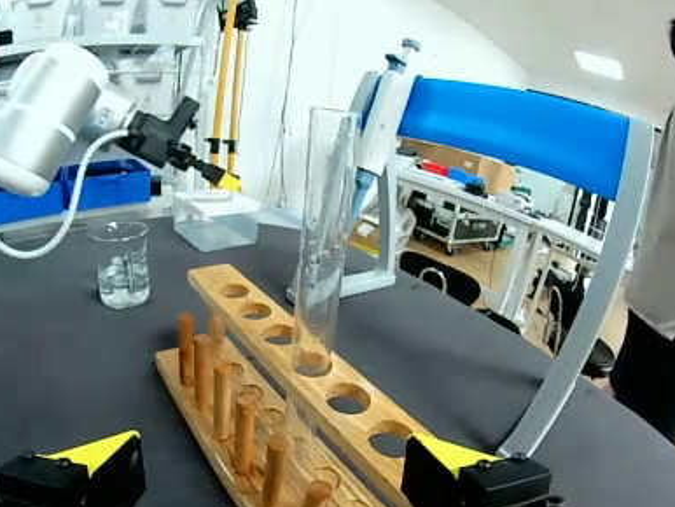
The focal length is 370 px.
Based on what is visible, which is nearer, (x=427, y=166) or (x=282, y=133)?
(x=427, y=166)

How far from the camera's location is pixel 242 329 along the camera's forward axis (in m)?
0.204

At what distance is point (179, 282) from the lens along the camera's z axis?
1.394 ft

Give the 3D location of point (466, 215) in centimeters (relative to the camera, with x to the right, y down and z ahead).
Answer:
(118.5, -36.9, 325.4)

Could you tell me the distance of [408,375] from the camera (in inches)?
12.81

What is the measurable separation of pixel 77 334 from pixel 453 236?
3.237m

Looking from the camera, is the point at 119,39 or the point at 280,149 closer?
the point at 119,39

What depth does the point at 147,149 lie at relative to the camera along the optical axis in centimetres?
45.1

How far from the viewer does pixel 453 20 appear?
3.462 m

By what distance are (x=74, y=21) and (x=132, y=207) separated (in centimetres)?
103.4

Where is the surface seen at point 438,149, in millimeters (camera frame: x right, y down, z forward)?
(930, -957, 3202)

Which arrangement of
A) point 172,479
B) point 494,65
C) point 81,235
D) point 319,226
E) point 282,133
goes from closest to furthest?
point 319,226, point 172,479, point 81,235, point 282,133, point 494,65

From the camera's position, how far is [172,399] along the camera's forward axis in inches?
9.60

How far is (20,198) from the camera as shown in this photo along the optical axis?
3.815 feet

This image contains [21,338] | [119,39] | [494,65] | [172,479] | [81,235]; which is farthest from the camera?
[494,65]

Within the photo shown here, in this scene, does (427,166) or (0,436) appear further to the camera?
(427,166)

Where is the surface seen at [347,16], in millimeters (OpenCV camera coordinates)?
(165, -1990, 2636)

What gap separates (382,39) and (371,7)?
31.9cm

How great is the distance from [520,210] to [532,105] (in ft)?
5.379

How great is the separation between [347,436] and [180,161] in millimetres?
459

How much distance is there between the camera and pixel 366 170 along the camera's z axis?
336 mm

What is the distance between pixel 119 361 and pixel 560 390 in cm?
35.4

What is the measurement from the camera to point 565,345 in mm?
217
